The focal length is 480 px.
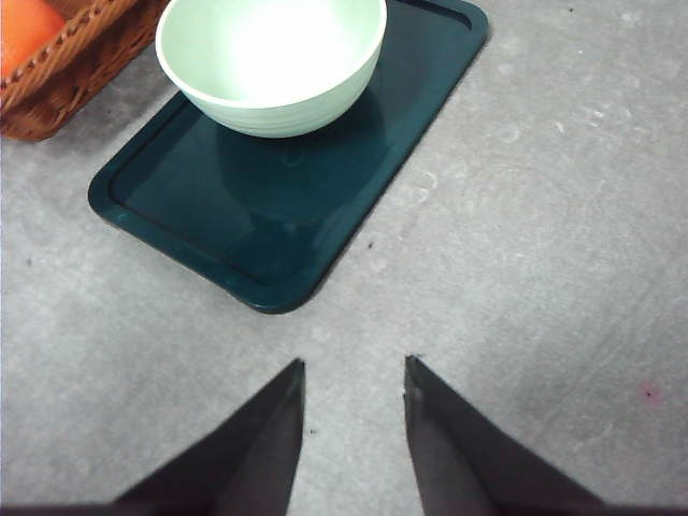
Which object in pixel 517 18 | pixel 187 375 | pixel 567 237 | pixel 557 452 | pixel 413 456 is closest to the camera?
pixel 413 456

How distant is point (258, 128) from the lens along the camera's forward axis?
0.27 m

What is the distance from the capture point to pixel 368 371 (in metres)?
0.25

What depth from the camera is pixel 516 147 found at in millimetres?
306

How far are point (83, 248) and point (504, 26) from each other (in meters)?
0.32

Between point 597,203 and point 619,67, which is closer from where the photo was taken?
point 597,203

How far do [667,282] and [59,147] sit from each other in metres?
0.39

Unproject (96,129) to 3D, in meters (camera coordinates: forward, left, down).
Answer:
(0.338, 0.178, -0.088)

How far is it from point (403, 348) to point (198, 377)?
10.8 cm

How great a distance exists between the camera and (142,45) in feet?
1.20

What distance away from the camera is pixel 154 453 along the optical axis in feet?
0.79

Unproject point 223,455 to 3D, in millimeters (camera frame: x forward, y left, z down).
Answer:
(79, 21, 32)

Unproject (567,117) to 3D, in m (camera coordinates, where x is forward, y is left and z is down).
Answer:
(0.314, -0.137, -0.089)

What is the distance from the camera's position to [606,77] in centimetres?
32.6

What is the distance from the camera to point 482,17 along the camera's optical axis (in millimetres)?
348

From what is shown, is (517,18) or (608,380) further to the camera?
(517,18)

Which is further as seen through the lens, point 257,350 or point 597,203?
point 597,203

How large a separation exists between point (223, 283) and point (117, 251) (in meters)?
0.08

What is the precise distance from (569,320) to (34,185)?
1.107 ft

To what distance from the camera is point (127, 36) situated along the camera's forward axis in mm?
344

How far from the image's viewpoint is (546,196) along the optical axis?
0.949 ft

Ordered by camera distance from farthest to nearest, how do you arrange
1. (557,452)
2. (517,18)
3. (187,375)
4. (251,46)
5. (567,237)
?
(517,18) > (251,46) > (567,237) > (187,375) > (557,452)

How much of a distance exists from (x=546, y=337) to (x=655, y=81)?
0.652 feet
